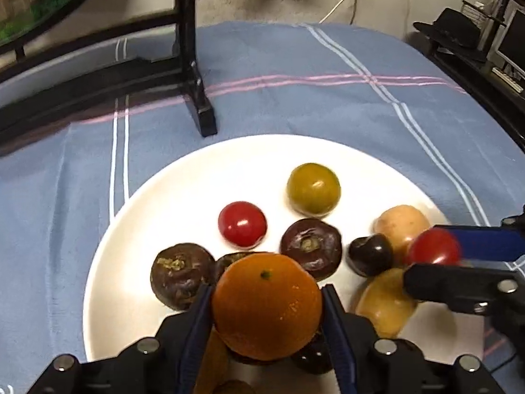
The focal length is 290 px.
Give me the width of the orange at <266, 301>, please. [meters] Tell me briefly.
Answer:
Best guess: 0.041 m.
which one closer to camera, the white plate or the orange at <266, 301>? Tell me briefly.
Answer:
Should be the orange.
